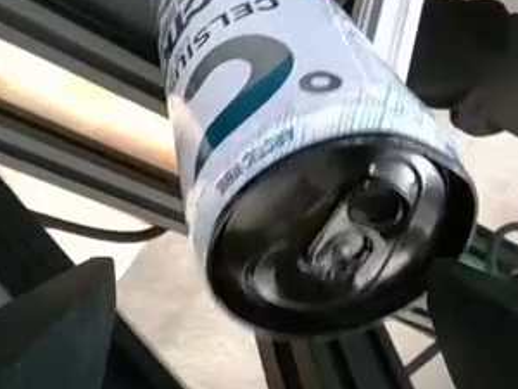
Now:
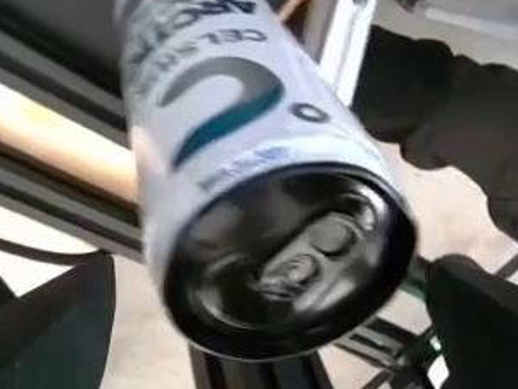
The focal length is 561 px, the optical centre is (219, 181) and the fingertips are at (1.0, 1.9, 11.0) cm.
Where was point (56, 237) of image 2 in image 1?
[114, 216]
